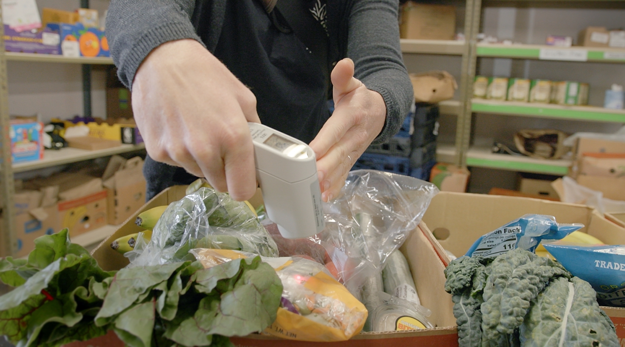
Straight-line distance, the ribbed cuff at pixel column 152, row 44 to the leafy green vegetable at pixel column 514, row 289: 487 mm.
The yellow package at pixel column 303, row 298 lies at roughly 618 mm from the camera.
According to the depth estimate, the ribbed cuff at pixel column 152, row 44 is 609 mm from the camera.
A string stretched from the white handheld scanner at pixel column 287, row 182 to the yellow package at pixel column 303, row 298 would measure 134 mm.
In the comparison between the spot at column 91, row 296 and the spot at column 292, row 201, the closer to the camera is the spot at column 91, row 296.
